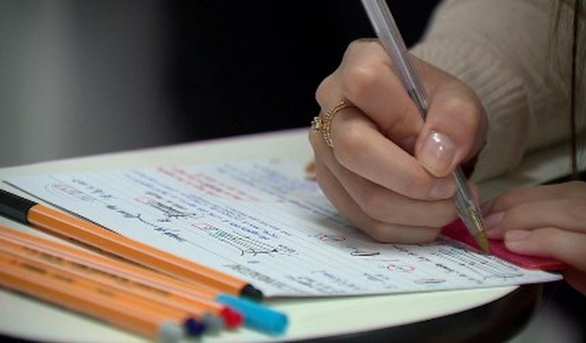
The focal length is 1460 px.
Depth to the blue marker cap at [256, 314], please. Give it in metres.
Roughly 0.48 metres
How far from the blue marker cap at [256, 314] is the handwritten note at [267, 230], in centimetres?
Roughly 10 centimetres
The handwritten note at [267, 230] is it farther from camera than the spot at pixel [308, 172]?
Nope
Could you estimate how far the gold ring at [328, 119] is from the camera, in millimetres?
Roughly 597 millimetres
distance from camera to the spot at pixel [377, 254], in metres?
Roughly 0.57 metres
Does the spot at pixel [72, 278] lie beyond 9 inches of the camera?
Yep
